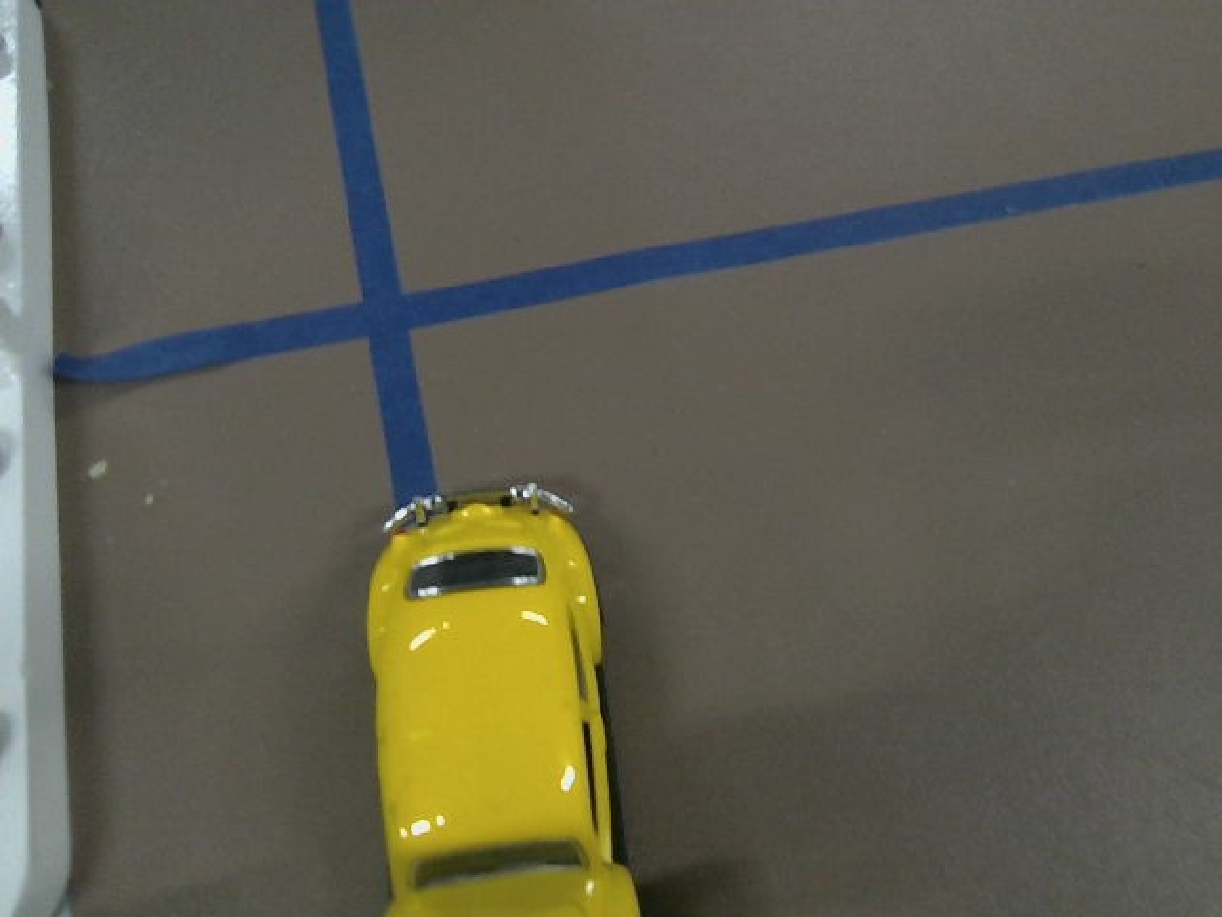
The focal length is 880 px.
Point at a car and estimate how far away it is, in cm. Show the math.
Location: (485, 621)
Edge pixels: (377, 716), (601, 699)
Size in the image = √((601 − 377)² + (716 − 699)²) = 225 px
True size ≈ 4.2 cm
Distance = focal length × true size / size in the image = 880 × 4.2 / 225 = 16.4 cm
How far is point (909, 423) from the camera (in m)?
0.219
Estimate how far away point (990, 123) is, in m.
0.253
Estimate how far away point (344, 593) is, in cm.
20.0
